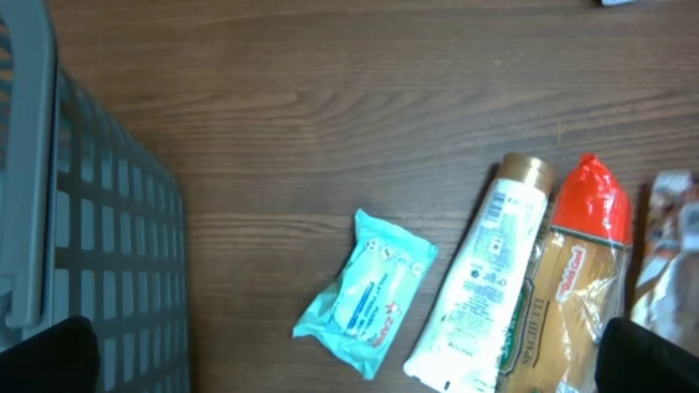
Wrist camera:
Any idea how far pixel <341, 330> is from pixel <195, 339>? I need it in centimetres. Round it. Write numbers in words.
fourteen centimetres
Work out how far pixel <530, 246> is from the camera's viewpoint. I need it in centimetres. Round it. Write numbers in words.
forty centimetres
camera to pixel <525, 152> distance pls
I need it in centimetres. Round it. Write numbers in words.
forty-five centimetres
